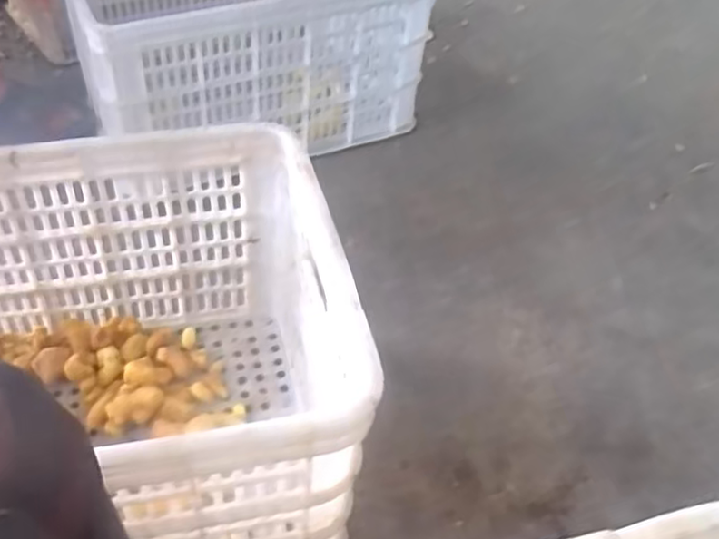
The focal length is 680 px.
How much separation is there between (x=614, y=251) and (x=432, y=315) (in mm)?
298

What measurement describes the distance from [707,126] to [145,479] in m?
1.167

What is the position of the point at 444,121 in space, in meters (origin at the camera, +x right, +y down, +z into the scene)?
(0.145, -0.263, 1.217)

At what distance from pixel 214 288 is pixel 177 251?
0.075 m

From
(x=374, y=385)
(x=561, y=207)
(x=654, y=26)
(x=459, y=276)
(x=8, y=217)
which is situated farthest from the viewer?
(x=654, y=26)

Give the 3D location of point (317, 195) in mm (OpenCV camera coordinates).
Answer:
(-39, -65, 594)

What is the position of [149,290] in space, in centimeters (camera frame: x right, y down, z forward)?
(-25.1, 2.6, 78.5)

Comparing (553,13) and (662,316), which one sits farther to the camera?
(553,13)

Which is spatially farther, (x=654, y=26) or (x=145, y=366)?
(x=654, y=26)

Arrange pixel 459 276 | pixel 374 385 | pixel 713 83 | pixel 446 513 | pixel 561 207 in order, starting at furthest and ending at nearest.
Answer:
pixel 713 83
pixel 561 207
pixel 459 276
pixel 446 513
pixel 374 385

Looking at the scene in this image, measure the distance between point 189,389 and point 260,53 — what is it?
0.478 m

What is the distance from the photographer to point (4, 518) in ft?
0.757

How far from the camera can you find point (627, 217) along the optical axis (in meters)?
1.073

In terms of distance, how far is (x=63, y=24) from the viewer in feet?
3.716

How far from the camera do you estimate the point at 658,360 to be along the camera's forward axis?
87.9 centimetres

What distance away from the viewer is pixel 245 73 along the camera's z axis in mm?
937

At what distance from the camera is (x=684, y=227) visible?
1068 mm

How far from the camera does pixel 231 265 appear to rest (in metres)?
0.796

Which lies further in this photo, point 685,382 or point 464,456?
point 685,382

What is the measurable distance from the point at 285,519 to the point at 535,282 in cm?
52.0

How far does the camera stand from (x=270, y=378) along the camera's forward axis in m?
0.783

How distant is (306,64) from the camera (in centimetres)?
99.0

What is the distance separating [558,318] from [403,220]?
0.832 ft
